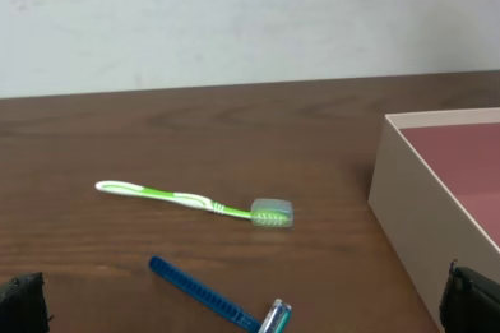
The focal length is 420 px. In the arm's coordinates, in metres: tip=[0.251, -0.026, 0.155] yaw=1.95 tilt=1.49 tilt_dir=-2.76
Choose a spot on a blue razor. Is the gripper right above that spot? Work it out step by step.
Blue razor: pixel (265, 329)
Going straight down, the gripper lands: below the picture
Offset right in the picture ≈ 0.021 m
Offset up in the picture ≈ 0.099 m
Picture right, in the arm's axes = (cos(yaw), sin(yaw)) = (cos(1.95), sin(1.95)) = (-0.370, 0.929)
Picture up, in the arm's axes = (-sin(yaw), cos(yaw)) = (-0.929, -0.370)
Move = offset right × picture right + offset up × picture up = 0.021 × (-0.370, 0.929) + 0.099 × (-0.929, -0.370) = (-0.100, -0.017) m
Goal = tip + move = (0.251, -0.026) + (-0.100, -0.017) = (0.151, -0.043) m
Length of the move = √((-0.100)² + (-0.017)²) = 0.101 m
Lined up (within 0.02 m)? 0.101 ≥ 0.02, so no
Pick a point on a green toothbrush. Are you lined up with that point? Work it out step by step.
Green toothbrush: pixel (272, 212)
Going straight down, the gripper lands: below the picture
Offset right in the picture ≈ 0.033 m
Offset up in the picture ≈ 0.212 m
Picture right, in the arm's axes = (cos(yaw), sin(yaw)) = (cos(1.95), sin(1.95)) = (-0.370, 0.929)
Picture up, in the arm's axes = (-sin(yaw), cos(yaw)) = (-0.929, -0.370)
Move = offset right × picture right + offset up × picture up = 0.033 × (-0.370, 0.929) + 0.212 × (-0.929, -0.370) = (-0.209, -0.048) m
Goal = tip + move = (0.251, -0.026) + (-0.209, -0.048) = (0.042, -0.074) m
Length of the move = √((-0.209)² + (-0.048)²) = 0.214 m
Lined up (within 0.02 m)? 0.214 ≥ 0.02, so no
